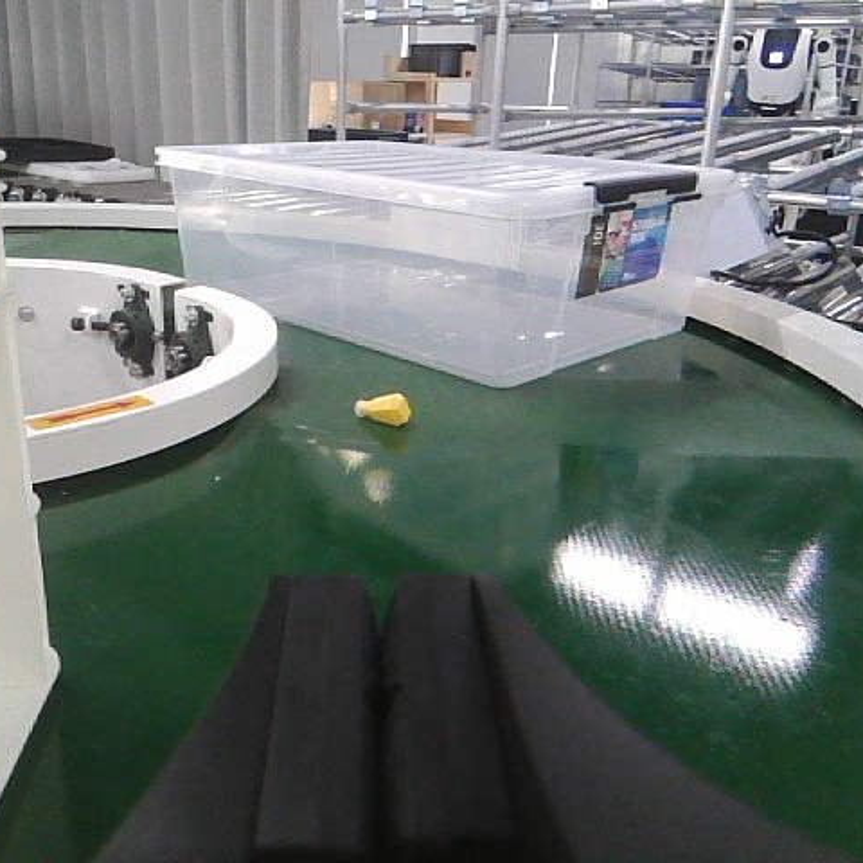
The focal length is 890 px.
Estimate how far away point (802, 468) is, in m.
0.65
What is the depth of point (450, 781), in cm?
8.3
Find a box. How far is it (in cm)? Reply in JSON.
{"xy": [493, 268], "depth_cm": 76.6}
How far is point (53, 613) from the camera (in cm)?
44.6
